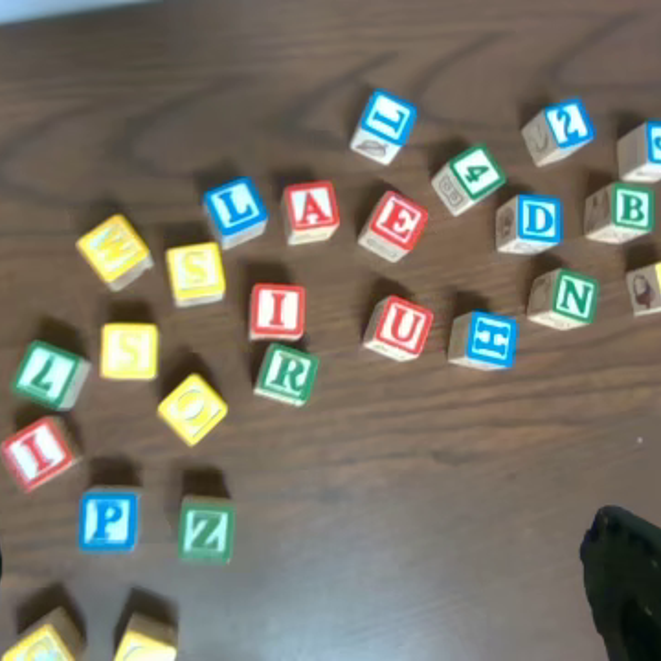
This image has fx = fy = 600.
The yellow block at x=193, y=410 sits 34.0 cm from the camera.
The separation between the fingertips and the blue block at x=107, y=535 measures 26.1 cm.
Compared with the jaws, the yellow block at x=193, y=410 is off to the left.
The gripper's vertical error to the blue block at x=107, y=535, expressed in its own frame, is 17.1 cm down.
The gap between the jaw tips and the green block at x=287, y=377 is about 25.4 cm.
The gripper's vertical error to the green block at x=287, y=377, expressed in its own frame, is 10.6 cm down.
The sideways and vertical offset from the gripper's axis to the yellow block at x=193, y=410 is 5.2 cm to the left and 11.8 cm down.
